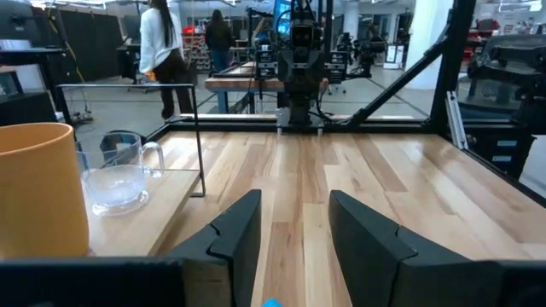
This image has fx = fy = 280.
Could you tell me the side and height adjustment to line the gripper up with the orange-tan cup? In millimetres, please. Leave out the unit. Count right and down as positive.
(-197, 76)
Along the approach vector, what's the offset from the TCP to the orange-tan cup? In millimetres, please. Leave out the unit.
90
